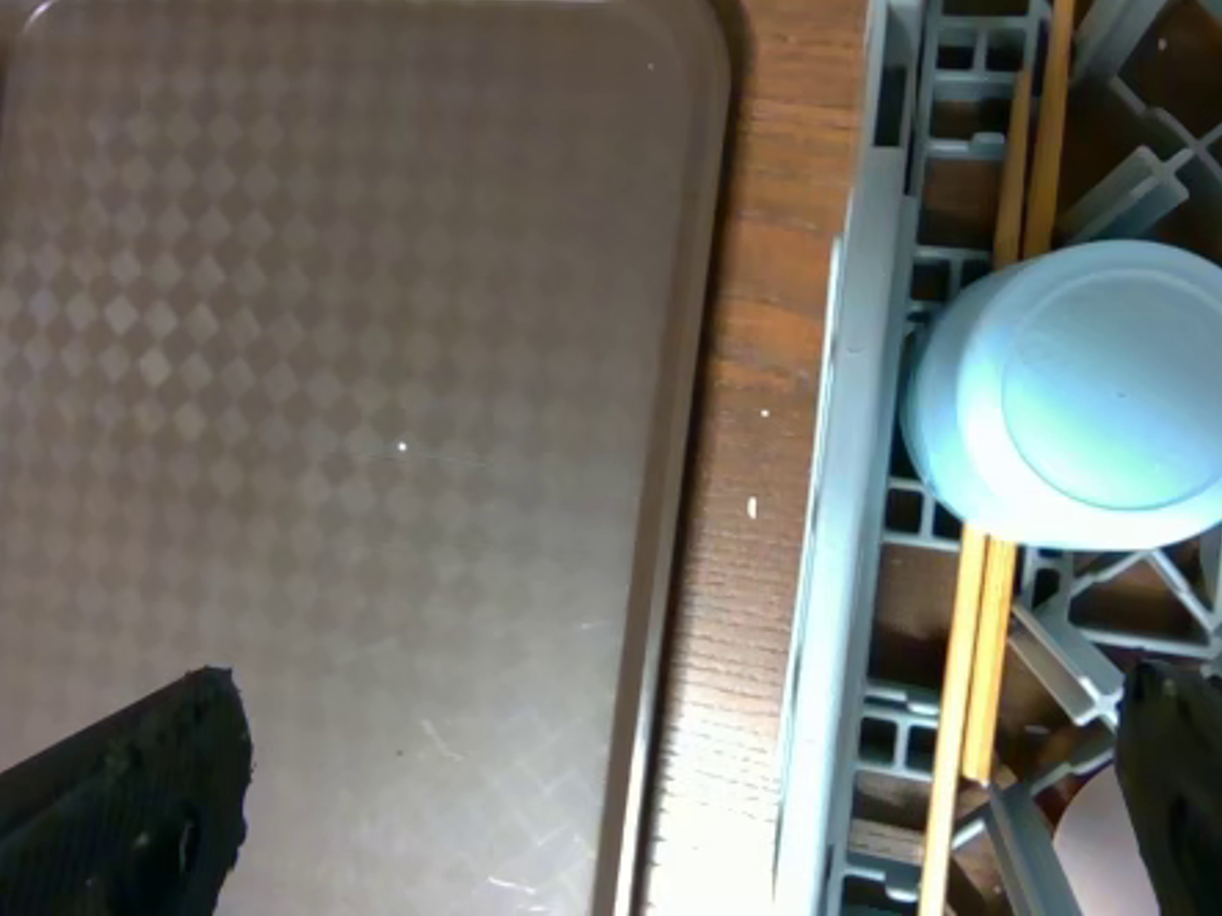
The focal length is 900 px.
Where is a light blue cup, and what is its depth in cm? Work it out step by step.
Position in the image: (1096, 401)
Edges: (1097, 244), (1097, 547)
Span in pixels = 547 − 244 = 303 px
True span ≈ 5.6 cm
Depth = focal length × true span / span in pixels = 900 × 5.6 / 303 = 16.6 cm
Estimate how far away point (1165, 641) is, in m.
0.240
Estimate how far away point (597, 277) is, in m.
0.290
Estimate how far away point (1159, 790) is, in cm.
8.8
